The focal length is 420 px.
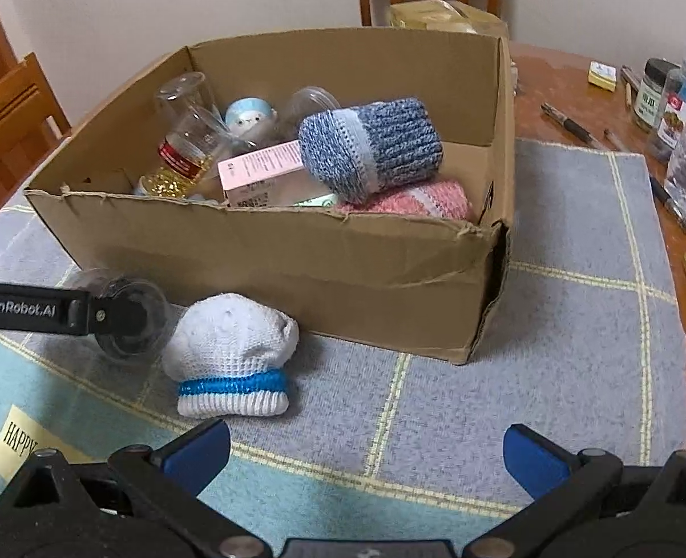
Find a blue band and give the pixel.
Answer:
(233, 382)

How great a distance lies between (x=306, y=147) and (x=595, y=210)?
219mm

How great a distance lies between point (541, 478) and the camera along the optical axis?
0.096 meters

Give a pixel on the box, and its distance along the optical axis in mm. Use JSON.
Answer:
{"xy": [281, 253], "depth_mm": 182}

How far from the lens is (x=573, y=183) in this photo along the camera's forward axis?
305 millimetres

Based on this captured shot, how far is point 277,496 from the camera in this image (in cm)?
18.9

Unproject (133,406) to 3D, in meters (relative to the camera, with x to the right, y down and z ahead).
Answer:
(-0.131, 0.075, 0.231)

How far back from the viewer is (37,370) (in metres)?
0.259

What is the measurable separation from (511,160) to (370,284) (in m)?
0.080

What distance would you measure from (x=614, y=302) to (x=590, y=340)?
0.124ft

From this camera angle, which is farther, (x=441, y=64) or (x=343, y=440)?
(x=441, y=64)

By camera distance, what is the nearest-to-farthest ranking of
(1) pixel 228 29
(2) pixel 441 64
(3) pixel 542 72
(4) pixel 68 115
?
(2) pixel 441 64, (3) pixel 542 72, (1) pixel 228 29, (4) pixel 68 115

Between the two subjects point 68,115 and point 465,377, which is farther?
point 68,115

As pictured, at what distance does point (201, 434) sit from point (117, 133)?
0.284 meters

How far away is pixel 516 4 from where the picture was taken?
0.893 meters

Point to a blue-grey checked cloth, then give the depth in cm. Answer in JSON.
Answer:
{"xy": [571, 334], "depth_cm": 22.2}

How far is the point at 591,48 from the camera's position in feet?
2.935

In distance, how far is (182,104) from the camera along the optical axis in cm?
30.1

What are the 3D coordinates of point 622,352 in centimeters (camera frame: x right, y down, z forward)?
(16.4, 3.9, 20.8)

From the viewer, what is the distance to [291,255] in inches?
7.13
